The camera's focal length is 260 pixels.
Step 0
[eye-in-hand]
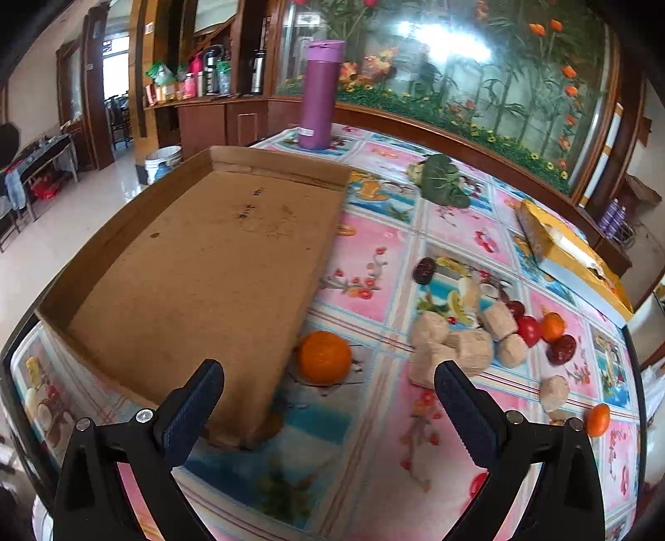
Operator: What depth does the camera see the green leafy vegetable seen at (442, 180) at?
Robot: about 33.0 centimetres
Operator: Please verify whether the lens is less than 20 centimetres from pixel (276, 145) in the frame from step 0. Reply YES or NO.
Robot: NO
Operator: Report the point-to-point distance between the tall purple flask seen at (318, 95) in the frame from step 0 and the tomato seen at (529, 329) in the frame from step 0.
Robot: about 45.1 centimetres
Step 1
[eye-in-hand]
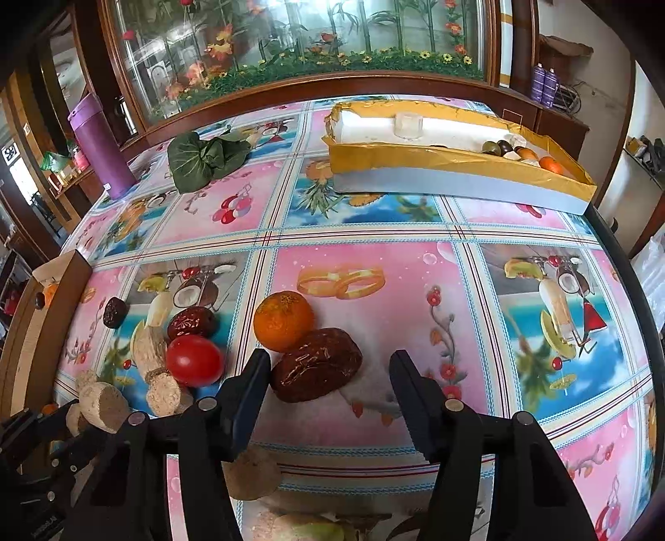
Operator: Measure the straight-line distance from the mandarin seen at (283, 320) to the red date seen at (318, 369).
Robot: about 2.9 centimetres
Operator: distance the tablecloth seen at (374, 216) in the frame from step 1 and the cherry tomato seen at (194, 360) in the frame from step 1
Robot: about 15.8 centimetres
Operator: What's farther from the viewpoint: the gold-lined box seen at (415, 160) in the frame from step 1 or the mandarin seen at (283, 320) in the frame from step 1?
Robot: the gold-lined box
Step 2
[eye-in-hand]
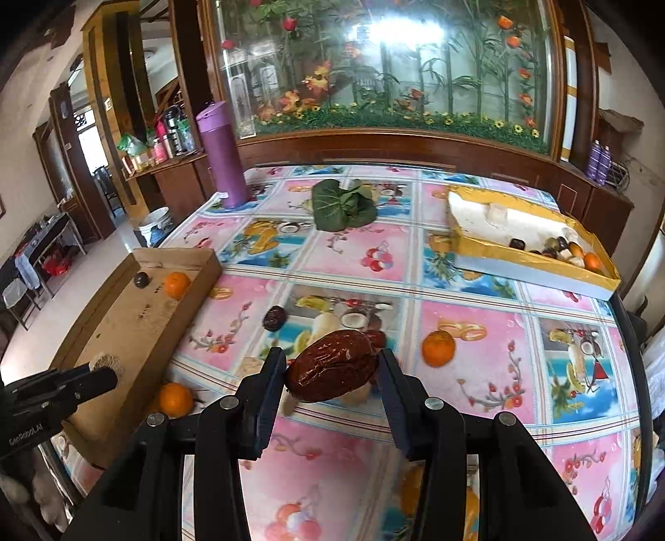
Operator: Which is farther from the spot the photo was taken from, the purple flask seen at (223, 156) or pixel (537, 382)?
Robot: the purple flask seen at (223, 156)
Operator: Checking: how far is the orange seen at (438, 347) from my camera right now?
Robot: about 19.3 centimetres
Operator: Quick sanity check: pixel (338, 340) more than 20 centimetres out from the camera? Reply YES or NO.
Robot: NO
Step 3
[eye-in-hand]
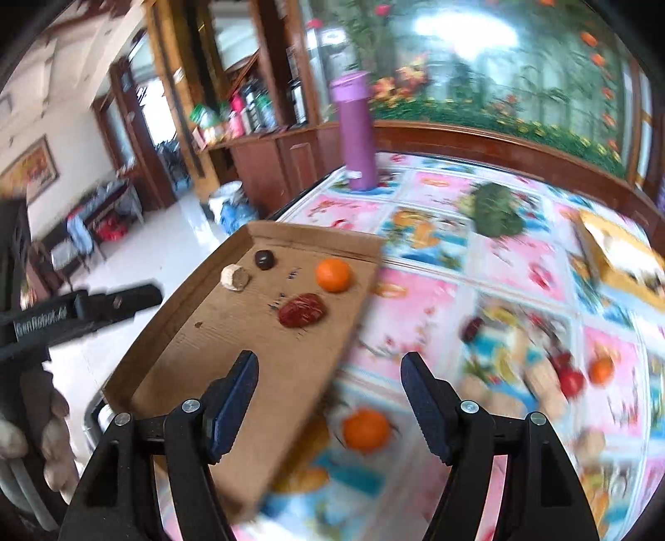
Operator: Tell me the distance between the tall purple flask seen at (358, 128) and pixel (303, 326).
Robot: about 33.8 centimetres
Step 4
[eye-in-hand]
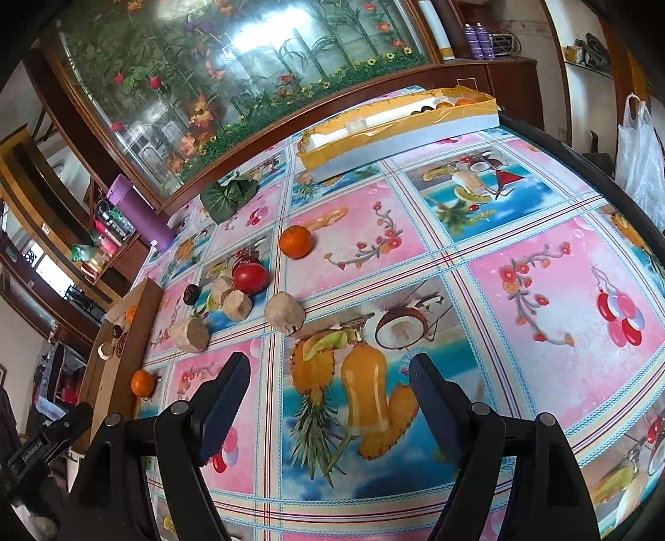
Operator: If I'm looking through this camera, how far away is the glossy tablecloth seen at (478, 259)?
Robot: about 15.7 centimetres
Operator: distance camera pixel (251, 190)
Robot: about 42.7 centimetres
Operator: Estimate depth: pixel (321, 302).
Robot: about 19.8 centimetres
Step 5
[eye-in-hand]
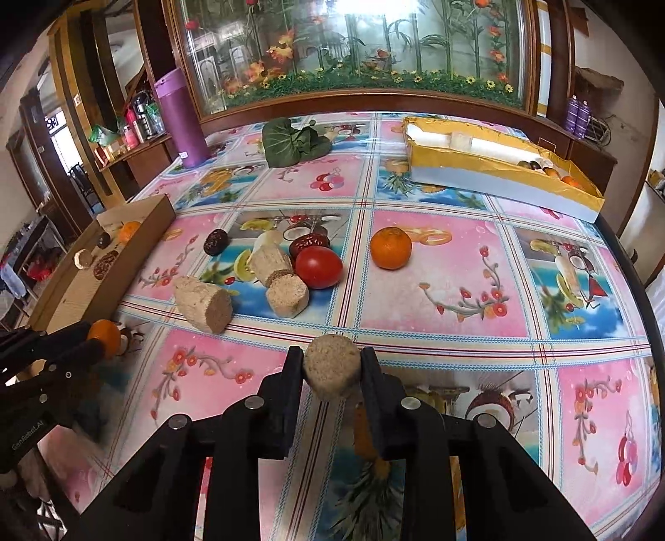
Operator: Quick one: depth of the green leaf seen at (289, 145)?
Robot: about 32.8 centimetres
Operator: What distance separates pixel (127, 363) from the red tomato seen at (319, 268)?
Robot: about 18.1 centimetres
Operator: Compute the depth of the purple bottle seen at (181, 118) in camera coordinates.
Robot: about 35.2 centimetres
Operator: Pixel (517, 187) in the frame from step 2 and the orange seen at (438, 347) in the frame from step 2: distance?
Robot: about 46.1 centimetres
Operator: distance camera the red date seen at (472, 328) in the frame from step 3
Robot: about 20.0 centimetres
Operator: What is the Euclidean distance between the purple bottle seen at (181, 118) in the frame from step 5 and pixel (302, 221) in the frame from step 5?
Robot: about 38.6 centimetres
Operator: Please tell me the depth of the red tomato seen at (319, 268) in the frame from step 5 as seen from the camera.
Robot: about 16.9 centimetres
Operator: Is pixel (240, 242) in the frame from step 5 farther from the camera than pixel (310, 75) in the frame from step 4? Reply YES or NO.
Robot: NO
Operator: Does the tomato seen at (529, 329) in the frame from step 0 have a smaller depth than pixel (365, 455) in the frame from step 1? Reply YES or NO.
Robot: NO
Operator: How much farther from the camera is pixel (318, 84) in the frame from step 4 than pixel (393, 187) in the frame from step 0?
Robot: 63.2 centimetres
